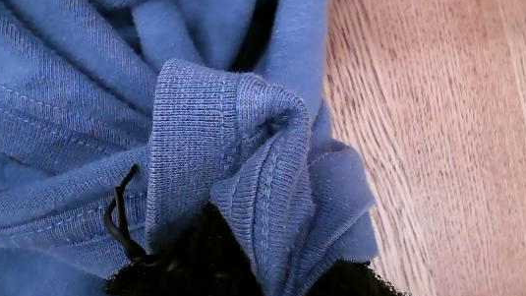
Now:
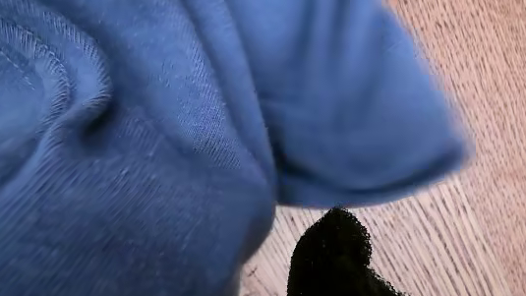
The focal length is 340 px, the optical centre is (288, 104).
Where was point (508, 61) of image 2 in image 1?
[491, 210]
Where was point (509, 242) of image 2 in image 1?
out of view
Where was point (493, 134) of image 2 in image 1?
[471, 265]
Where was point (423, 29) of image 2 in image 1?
[429, 174]
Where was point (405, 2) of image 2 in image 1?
[418, 152]
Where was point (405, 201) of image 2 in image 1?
out of view
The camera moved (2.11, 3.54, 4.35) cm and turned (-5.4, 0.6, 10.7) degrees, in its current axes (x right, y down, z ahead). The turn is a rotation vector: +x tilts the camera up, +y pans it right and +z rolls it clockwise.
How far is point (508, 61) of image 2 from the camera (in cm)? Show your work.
Same point in image 1: (491, 210)
Lens distortion: small
With the camera's turn undone = (491, 210) rotated by (5.4, -0.6, -10.7) degrees = (495, 138)
Disparity in y = 138 − 61 = 77 px
Pixels from centre = 138 − 104 = 34 px
Depth = (focal length × move down − pixels from centre × move ahead) ÷ disparity = (340 × 3.54 − 34 × 4.35) ÷ 77 = (1203.6 − 147.9) ÷ 77 = 1055.7 ÷ 77 = 13.7 cm
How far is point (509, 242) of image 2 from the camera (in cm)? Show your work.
Same point in image 1: out of view, so can't triangulate
Depth ≈ 14.3 cm
